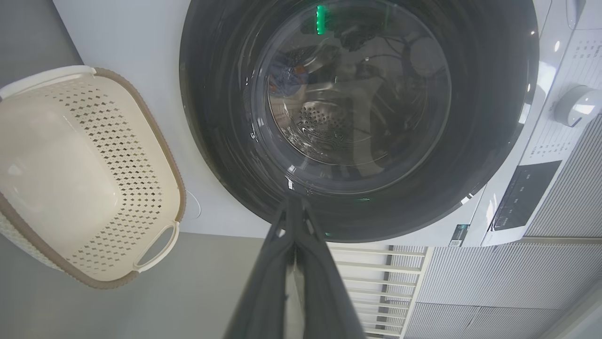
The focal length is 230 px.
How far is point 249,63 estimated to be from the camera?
1.054 ft

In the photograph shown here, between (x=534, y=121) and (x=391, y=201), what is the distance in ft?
0.716

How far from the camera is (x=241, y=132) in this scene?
1.186 feet

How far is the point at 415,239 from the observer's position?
0.447 m

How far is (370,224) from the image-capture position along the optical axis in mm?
397

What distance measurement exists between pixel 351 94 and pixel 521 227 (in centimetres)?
38.6

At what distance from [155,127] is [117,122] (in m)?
0.062

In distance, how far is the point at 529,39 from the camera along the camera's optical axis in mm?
229

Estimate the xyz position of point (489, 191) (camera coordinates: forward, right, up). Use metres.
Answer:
(0.359, 0.298, -0.044)

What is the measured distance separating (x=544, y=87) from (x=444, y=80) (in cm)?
11.8

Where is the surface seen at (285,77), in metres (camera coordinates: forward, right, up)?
(0.348, -0.023, 0.131)

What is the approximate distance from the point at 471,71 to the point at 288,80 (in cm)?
23.7

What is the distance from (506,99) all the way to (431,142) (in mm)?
101

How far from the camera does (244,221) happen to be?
0.509 meters

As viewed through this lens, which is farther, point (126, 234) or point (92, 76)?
point (126, 234)

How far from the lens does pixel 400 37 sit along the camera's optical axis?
292mm

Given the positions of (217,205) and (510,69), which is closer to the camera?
(510,69)

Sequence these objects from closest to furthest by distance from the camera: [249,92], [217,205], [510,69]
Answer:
1. [510,69]
2. [249,92]
3. [217,205]

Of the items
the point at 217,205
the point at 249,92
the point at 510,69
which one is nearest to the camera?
the point at 510,69

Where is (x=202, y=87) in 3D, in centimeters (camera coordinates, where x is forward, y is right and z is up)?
(32.0, -13.7, 10.7)

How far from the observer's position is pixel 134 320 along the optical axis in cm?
46.6

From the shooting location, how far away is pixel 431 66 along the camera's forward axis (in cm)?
30.0
